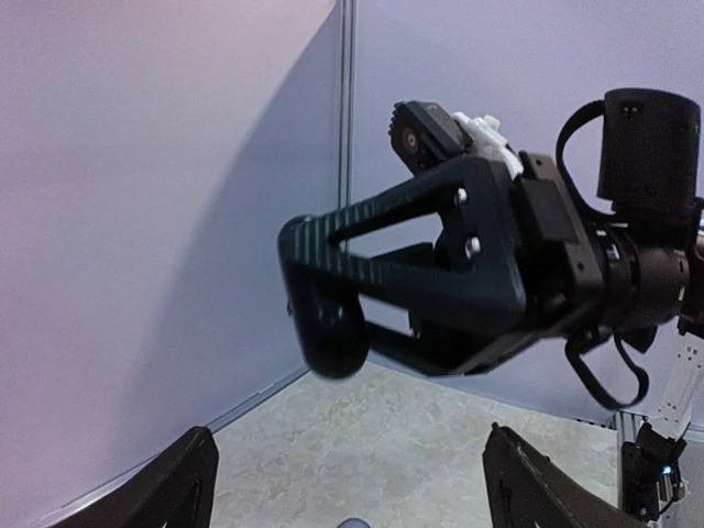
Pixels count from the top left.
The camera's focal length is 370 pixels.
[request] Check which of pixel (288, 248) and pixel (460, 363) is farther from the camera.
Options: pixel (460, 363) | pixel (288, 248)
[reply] pixel (460, 363)
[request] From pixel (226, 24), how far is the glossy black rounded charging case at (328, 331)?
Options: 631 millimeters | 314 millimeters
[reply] 631 millimeters
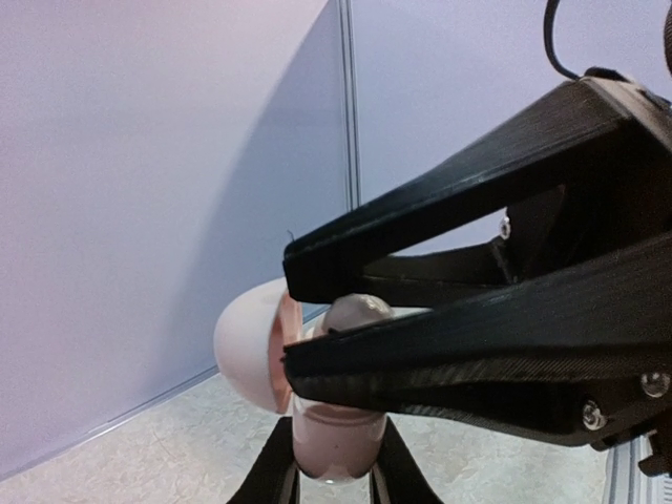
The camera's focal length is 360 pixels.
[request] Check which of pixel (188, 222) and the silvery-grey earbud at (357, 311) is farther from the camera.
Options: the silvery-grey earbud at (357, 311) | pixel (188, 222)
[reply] pixel (188, 222)
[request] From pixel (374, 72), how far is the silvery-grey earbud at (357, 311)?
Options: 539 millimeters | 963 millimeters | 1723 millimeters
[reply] 963 millimeters
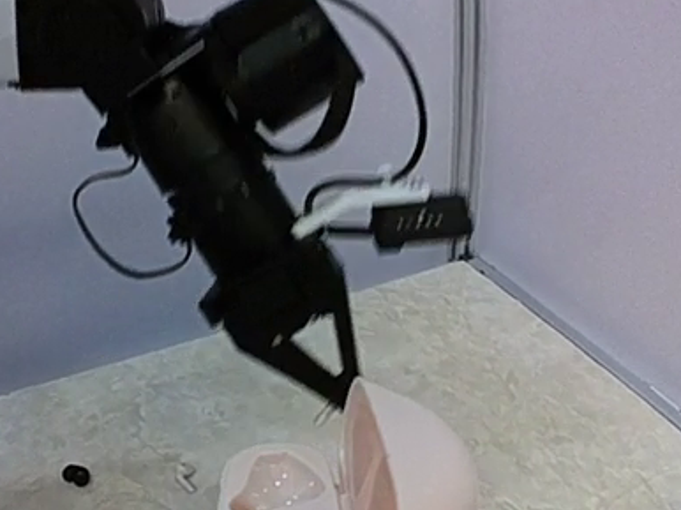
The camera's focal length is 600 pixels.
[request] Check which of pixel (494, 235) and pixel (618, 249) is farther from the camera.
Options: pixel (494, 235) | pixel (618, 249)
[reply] pixel (494, 235)
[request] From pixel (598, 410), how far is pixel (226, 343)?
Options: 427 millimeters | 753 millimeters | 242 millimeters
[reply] 427 millimeters
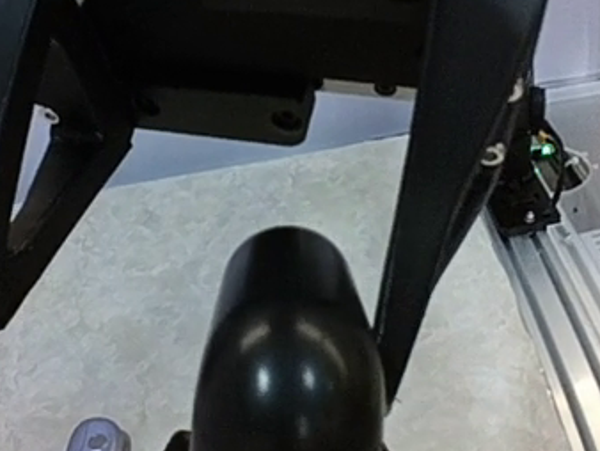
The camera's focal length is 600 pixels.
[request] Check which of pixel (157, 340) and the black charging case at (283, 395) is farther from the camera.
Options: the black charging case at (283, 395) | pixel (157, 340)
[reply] pixel (157, 340)
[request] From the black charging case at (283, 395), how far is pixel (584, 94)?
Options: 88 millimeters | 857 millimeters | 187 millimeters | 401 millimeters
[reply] 857 millimeters
